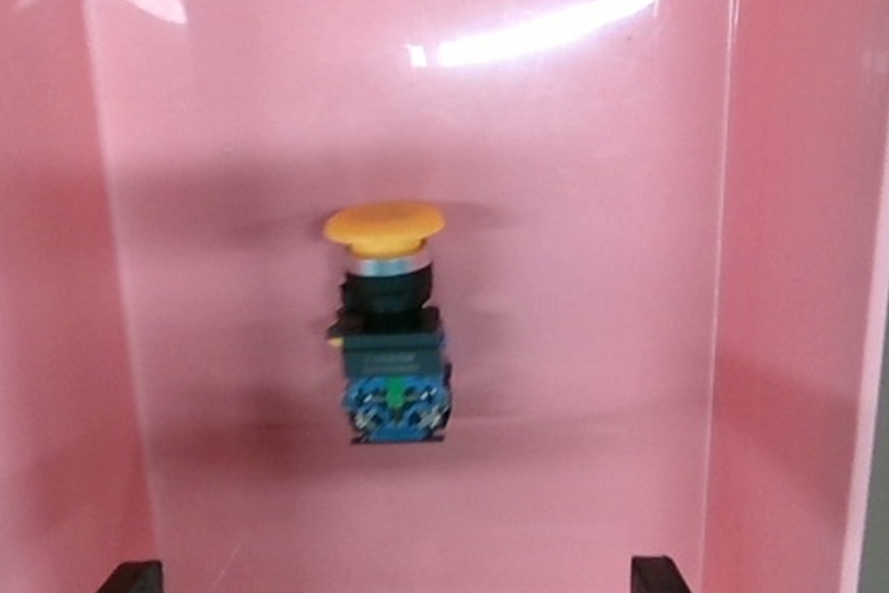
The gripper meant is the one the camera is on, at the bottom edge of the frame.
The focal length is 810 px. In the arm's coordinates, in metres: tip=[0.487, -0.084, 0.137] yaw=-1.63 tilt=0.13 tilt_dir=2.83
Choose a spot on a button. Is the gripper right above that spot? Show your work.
Button: at (388, 323)
Going straight down, the gripper lands at: (426, 381)
Gap right in the picture ≈ -0.012 m
Gap up in the picture ≈ 0.019 m
Picture right, in the arm's axes = (cos(yaw), sin(yaw)) = (cos(-1.63), sin(-1.63)) = (-0.059, -0.998)
Picture up, in the arm's axes = (-sin(yaw), cos(yaw)) = (0.998, -0.059)
Move = gap right × picture right + gap up × picture up = -0.012 × (-0.059, -0.998) + 0.019 × (0.998, -0.059) = (0.020, 0.011) m
New position = tip + move = (0.487, -0.084) + (0.020, 0.011) = (0.507, -0.073) m
Distance to move = √(0.020² + 0.011²) = 0.023 m
Lined up (within 0.02 m)? 0.023 ≥ 0.02, so no
